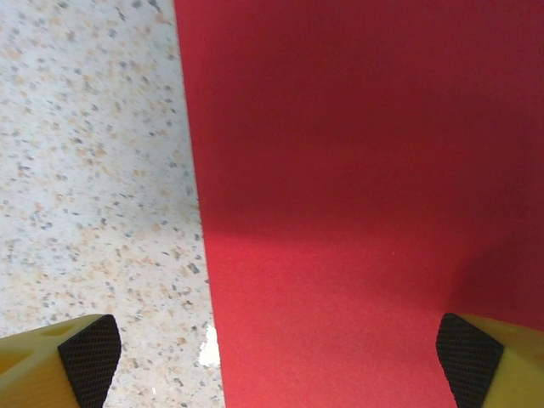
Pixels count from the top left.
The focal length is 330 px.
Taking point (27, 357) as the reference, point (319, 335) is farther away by 49 mm.
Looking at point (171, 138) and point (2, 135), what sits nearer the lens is point (171, 138).
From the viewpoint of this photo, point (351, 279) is 110 mm away.
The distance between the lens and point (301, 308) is 117 mm.
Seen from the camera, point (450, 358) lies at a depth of 88 mm.
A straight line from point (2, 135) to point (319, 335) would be 160 mm long.
